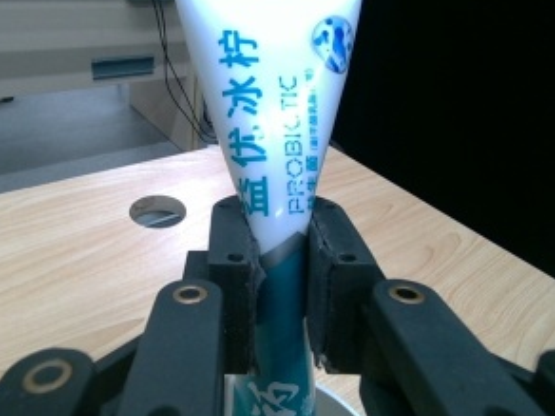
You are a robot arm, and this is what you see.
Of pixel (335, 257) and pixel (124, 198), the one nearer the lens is pixel (335, 257).
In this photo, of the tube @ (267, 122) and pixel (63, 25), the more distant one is pixel (63, 25).
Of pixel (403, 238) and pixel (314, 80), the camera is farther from pixel (403, 238).
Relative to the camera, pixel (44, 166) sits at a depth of 56.1 in.
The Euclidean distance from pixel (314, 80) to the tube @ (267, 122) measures 0.5 in.
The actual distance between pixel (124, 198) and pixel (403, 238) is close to 10.1 in.
